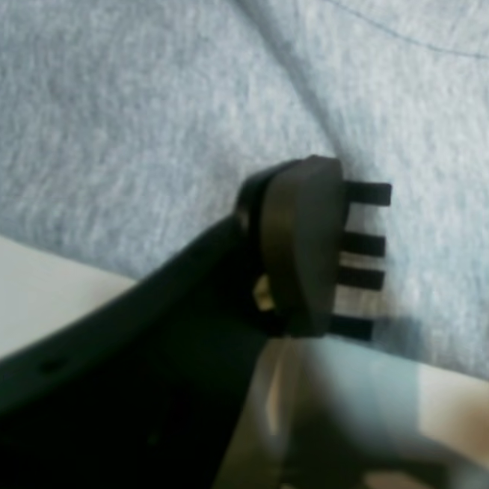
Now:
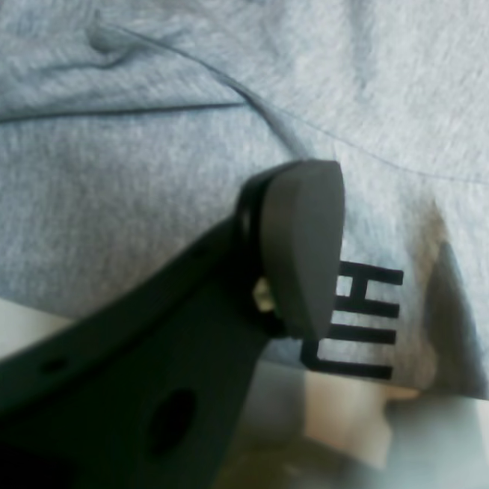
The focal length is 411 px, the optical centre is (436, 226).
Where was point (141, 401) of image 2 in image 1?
on the gripper
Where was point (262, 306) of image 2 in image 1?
on the gripper
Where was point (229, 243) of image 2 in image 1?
on the gripper
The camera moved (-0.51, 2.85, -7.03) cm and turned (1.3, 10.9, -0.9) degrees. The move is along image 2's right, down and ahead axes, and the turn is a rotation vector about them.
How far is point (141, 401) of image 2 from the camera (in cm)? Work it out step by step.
Same point in image 1: it moves with the camera, so can't triangulate
Depth by eye ≈ 5.8 cm
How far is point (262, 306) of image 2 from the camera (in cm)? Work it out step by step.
Same point in image 1: it moves with the camera, so can't triangulate
Depth by eye ≈ 8.6 cm
